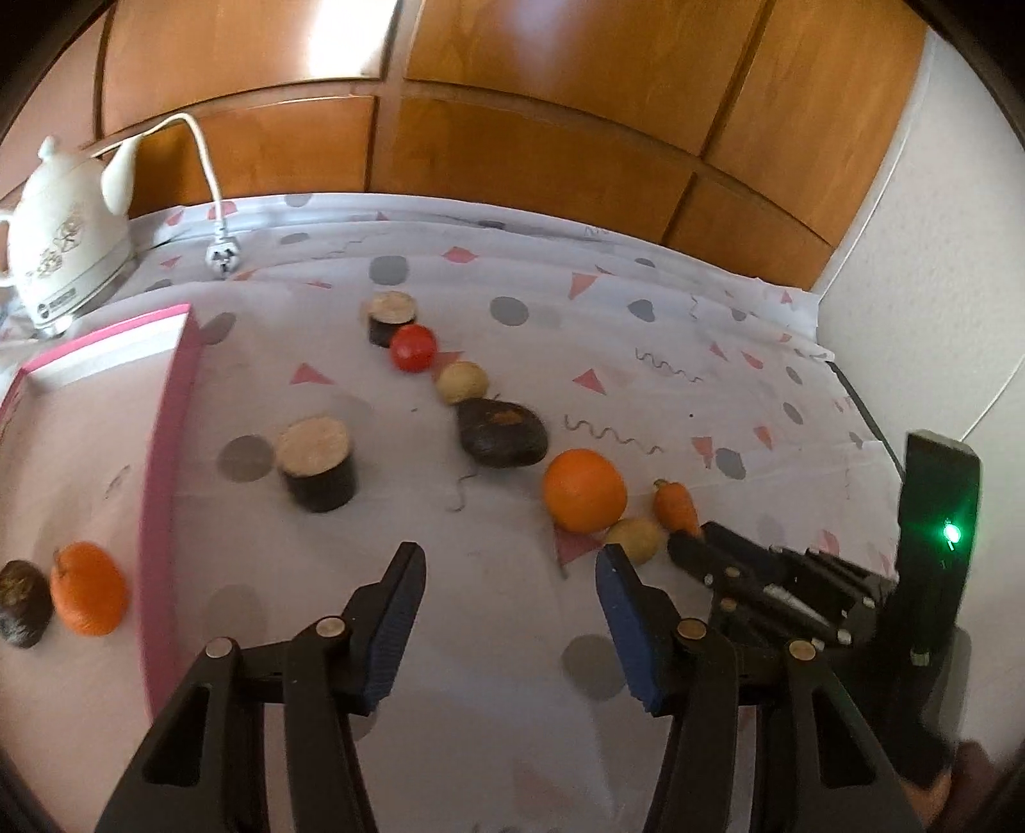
Seen from the reverse side of a transparent slide of this photo, which side of the red tomato at pixel x=414, y=345 is the orange at pixel x=585, y=490 on: left or right?

Left.

To crop the red tomato at pixel x=414, y=345 out of this picture while leaving the tan round fruit at pixel x=639, y=536 in, which edge, left or right, should the crop come from?

Left.

